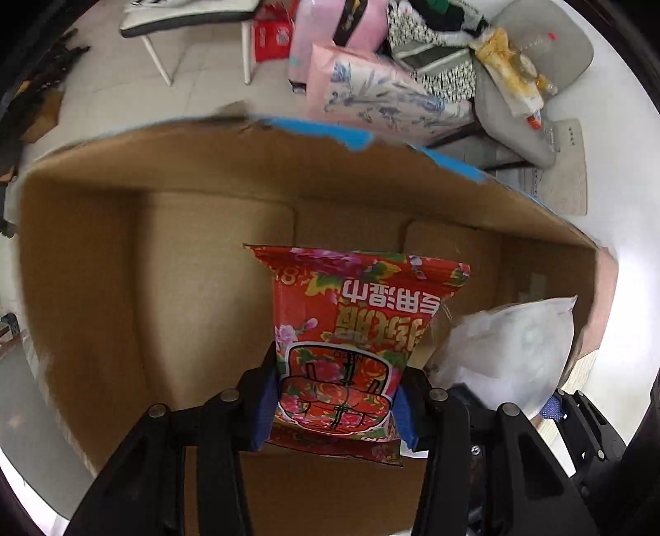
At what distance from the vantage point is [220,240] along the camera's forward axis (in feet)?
0.536

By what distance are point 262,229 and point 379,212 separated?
0.085 meters

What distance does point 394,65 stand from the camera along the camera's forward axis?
0.466m

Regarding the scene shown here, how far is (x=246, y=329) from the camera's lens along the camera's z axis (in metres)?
0.183

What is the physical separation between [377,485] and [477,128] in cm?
82.3

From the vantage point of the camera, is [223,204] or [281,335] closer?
[281,335]

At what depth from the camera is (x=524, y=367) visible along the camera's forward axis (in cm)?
9.4

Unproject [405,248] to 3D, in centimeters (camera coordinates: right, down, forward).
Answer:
(5.7, -2.4, 19.3)

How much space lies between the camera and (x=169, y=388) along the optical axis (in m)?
0.179

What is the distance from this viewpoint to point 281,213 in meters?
0.168

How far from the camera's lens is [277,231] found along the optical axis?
6.72 inches

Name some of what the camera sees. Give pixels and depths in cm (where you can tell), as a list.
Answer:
- open cardboard box (164,173)
- pink floral pack (383,95): 55.2 cm

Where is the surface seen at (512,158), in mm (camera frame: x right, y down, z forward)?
(699, -470, 724)

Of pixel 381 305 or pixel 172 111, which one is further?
pixel 172 111

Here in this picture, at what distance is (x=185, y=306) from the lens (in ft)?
0.553

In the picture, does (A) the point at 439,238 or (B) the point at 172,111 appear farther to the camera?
(B) the point at 172,111

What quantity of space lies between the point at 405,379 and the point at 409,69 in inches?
27.74

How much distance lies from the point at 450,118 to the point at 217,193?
0.745m
